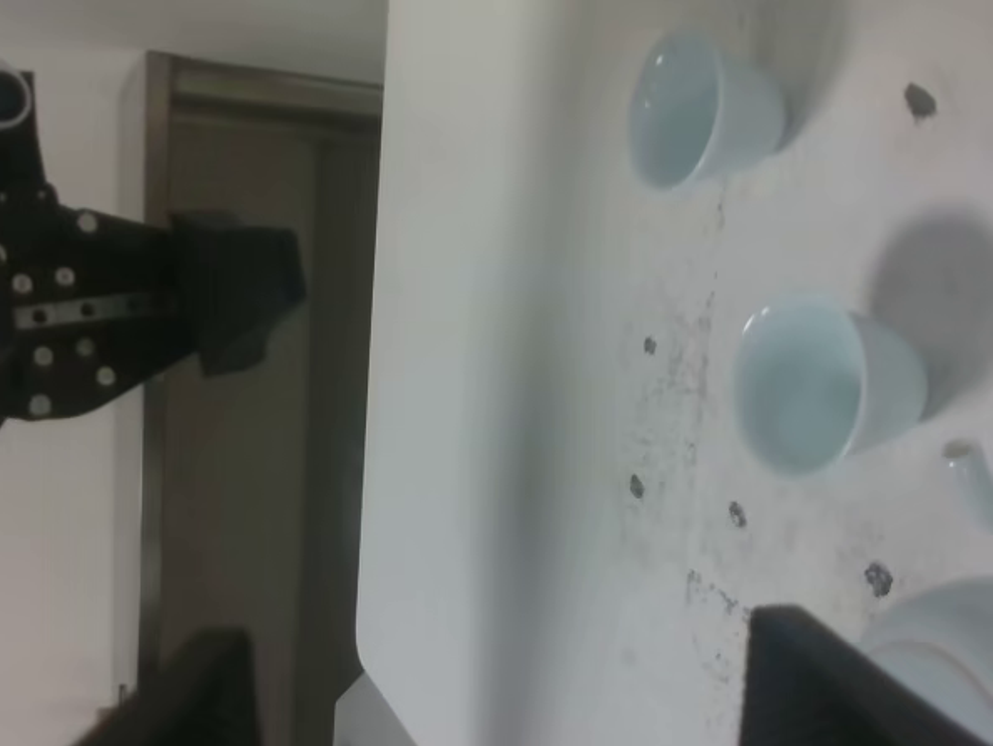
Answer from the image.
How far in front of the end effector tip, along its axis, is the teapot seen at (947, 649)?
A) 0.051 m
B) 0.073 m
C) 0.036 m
B
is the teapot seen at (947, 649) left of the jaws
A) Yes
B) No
B
